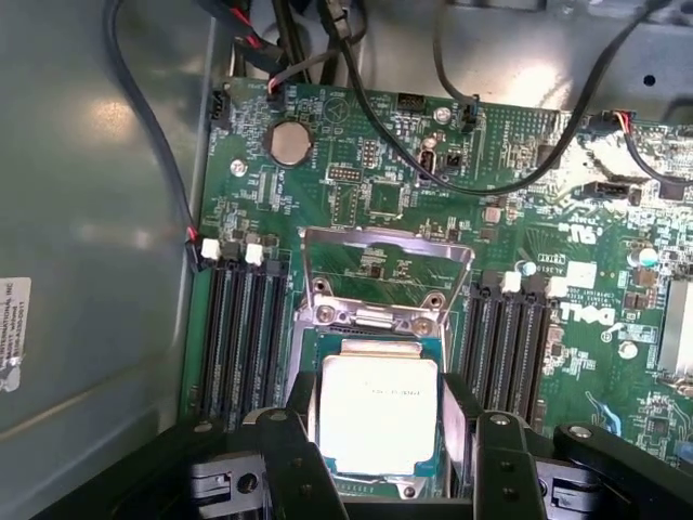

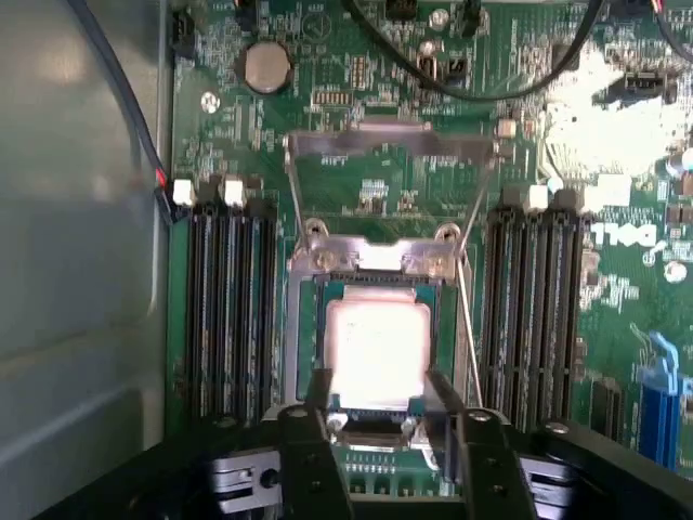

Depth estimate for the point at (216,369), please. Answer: 18.4 cm
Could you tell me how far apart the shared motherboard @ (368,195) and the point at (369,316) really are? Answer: 5.1 cm
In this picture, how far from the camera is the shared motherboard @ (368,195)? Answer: 18.0 cm
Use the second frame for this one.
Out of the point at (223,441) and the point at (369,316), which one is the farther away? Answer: The point at (369,316)
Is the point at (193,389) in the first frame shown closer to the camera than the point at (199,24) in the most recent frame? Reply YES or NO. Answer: NO
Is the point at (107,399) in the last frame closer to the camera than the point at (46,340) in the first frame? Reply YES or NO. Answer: NO
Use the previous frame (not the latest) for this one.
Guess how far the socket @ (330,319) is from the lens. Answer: 20.3 cm
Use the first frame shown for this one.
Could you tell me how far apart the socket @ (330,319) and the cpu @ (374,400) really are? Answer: 6.5 cm
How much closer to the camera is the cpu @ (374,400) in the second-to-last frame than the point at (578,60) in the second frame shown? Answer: 3.0 cm
